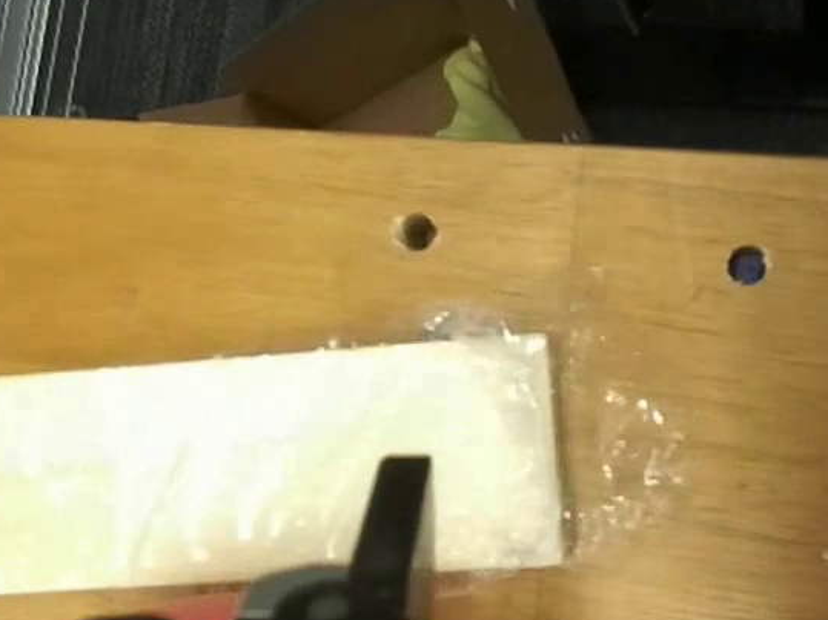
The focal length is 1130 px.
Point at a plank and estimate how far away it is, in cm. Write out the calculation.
Position in the image: (169, 471)
Opposite edges: (126, 368), (138, 584)
Apparent span = sqrt((138 - 126)**2 + (584 - 368)**2) = 216 px
Physical span ~ 5.1 cm
Depth = focal length * physical span / apparent span = 1130 * 5.1 / 216 = 26.7 cm
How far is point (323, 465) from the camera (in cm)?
25.8
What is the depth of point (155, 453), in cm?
26.5
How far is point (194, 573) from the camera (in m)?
0.264
